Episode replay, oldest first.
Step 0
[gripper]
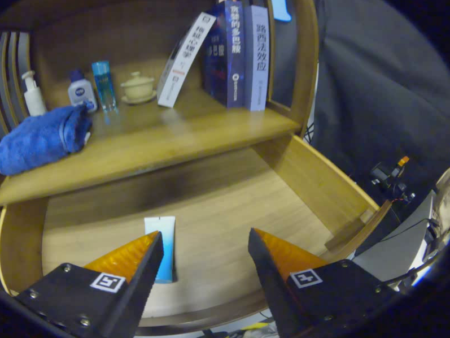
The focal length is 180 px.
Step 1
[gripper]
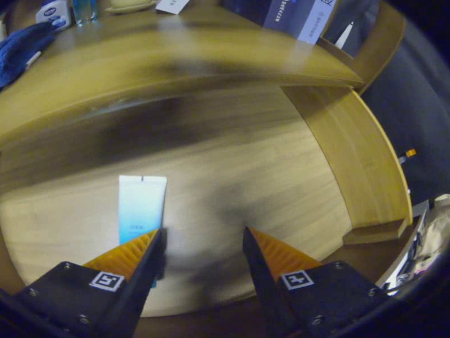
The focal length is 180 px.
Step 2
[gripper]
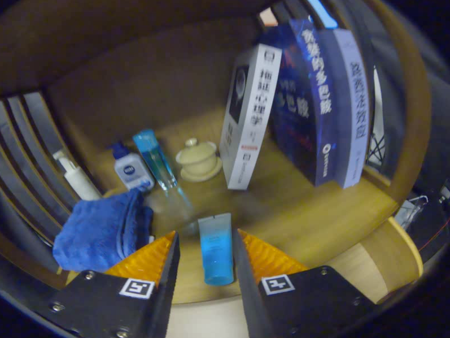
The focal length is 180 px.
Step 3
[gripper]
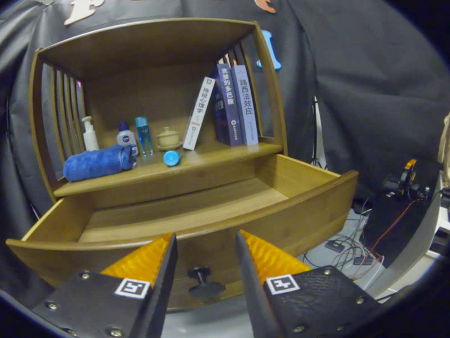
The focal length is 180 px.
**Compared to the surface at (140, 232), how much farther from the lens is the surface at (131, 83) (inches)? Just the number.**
8.9

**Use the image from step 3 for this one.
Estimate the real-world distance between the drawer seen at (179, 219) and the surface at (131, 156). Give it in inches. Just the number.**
8.5

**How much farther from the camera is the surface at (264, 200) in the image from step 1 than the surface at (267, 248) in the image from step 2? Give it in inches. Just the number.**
3.4

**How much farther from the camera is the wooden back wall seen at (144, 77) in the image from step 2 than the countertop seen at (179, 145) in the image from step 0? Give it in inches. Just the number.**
2.8

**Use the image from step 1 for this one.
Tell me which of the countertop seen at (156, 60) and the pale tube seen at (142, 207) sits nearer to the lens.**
countertop

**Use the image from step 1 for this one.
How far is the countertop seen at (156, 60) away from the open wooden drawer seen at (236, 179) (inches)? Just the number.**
6.0

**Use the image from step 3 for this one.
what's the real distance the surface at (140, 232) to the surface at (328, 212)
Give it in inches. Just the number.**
13.5

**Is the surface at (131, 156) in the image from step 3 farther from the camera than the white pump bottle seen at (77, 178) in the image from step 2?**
Yes

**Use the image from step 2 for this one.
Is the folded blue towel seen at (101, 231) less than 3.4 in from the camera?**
No

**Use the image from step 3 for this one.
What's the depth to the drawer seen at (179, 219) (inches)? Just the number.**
14.4

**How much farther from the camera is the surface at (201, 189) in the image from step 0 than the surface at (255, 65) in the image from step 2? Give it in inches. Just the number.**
4.8

